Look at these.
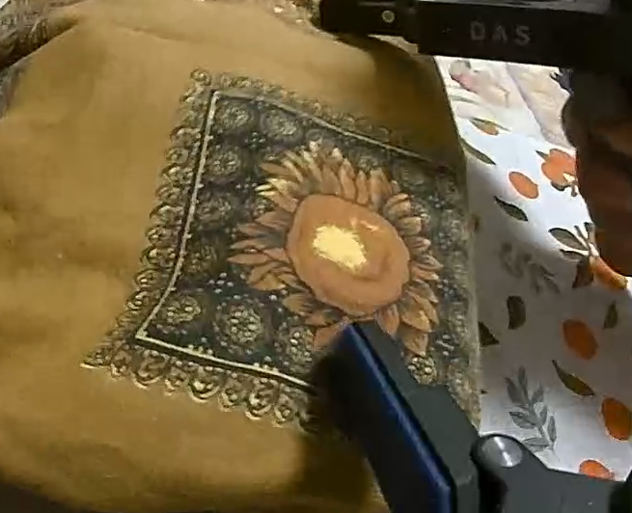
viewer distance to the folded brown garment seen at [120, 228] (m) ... 0.131
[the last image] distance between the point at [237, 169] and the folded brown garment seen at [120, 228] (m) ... 0.034
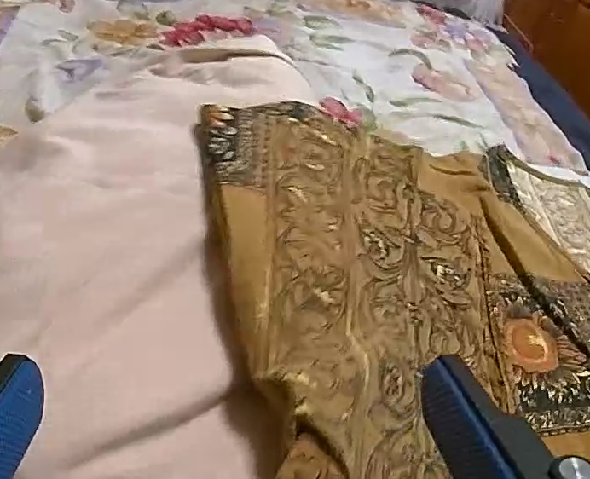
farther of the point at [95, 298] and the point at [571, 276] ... point at [571, 276]
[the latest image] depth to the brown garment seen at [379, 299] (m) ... 0.207
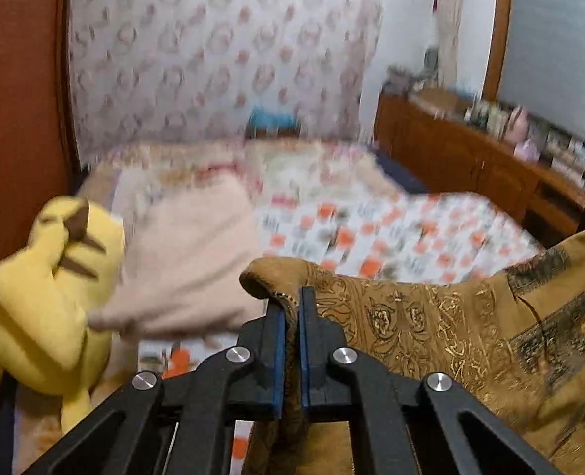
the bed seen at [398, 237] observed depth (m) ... 0.449
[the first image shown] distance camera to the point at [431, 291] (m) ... 0.144
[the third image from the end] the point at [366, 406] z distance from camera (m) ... 0.105
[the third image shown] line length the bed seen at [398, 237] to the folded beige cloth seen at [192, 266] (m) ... 0.304
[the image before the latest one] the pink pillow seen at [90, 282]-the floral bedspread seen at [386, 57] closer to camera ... pink pillow
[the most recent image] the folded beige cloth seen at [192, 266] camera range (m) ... 0.315
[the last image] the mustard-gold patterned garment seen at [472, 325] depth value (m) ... 0.144
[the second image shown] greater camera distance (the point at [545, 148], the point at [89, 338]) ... point at [545, 148]
